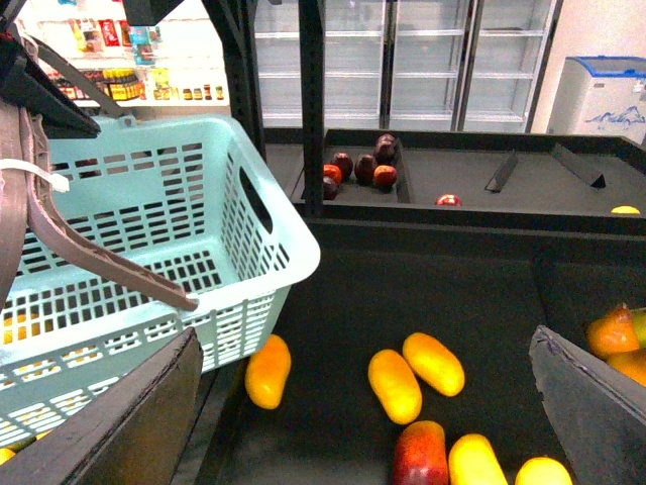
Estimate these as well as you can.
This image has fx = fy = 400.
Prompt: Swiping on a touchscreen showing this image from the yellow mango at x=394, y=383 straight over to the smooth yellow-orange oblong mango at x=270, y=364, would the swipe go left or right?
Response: left

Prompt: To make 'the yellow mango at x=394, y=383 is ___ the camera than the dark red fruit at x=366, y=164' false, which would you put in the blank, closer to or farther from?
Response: farther from

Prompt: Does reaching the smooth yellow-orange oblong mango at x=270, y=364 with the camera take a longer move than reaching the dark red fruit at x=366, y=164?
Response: no

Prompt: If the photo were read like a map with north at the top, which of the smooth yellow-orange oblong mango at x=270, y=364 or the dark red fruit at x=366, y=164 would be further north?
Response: the dark red fruit

